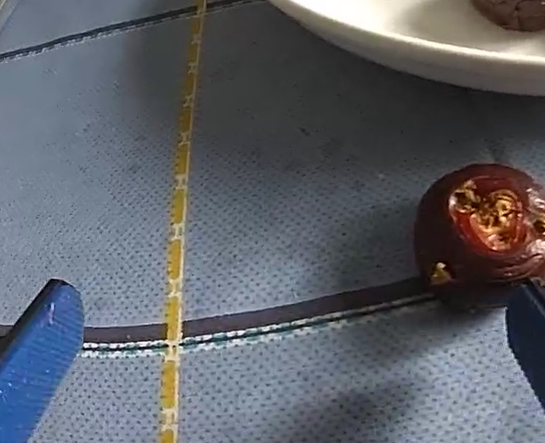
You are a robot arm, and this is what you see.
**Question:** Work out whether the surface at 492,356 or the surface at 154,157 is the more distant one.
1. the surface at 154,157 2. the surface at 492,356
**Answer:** 1. the surface at 154,157

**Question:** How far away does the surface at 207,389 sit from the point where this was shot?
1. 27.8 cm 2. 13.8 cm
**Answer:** 2. 13.8 cm

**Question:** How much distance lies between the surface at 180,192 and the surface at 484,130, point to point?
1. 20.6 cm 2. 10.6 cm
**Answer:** 2. 10.6 cm

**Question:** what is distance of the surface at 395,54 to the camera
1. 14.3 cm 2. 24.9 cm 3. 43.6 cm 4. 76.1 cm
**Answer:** 1. 14.3 cm

